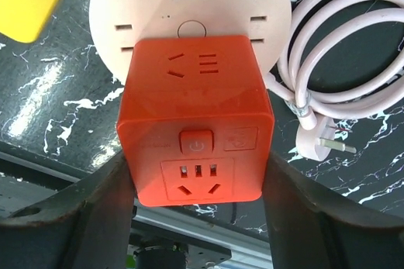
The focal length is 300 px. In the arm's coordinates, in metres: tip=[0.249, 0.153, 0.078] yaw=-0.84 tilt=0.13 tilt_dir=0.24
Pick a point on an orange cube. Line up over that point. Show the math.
Orange cube: at (195, 121)
Where the gripper would land: (199, 152)
Offset right in the picture ≈ -0.001 m
Offset up in the picture ≈ 0.040 m
Picture right, in the arm's axes = (cos(yaw), sin(yaw)) = (cos(-0.84), sin(-0.84)) = (0.667, -0.745)
Picture up, in the arm's axes = (-sin(yaw), cos(yaw)) = (0.745, 0.667)
Move = offset right × picture right + offset up × picture up = -0.001 × (0.667, -0.745) + 0.040 × (0.745, 0.667) = (0.029, 0.027) m
New position = tip + move = (0.249, 0.153) + (0.029, 0.027) = (0.278, 0.180) m
Length of the move = √(0.029² + 0.027²) = 0.040 m
Lined up to begin with (within 0.02 m)? 0.040 ≥ 0.02, so no
